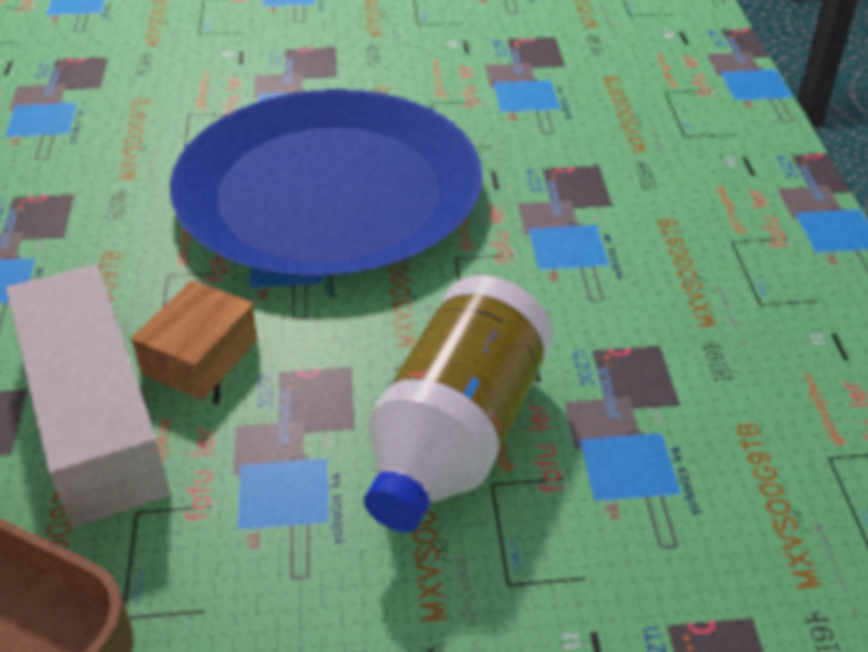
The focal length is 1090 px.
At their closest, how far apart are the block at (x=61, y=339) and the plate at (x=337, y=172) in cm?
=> 7
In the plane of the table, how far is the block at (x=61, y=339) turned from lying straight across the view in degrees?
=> 66
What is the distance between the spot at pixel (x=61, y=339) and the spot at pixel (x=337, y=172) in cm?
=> 25
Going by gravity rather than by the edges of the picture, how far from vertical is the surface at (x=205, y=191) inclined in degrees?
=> 63
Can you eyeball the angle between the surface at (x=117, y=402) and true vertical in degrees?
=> 90
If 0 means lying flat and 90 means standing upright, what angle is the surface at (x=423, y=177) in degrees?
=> 1
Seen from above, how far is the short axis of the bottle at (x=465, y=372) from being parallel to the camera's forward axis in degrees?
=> 67
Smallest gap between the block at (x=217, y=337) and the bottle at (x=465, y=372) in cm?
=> 11
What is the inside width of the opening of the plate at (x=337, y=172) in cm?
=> 21
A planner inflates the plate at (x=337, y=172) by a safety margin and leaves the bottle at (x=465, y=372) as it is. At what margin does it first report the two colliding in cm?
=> 7
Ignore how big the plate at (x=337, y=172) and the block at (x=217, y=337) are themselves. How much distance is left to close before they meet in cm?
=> 4
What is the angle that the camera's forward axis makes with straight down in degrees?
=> 46
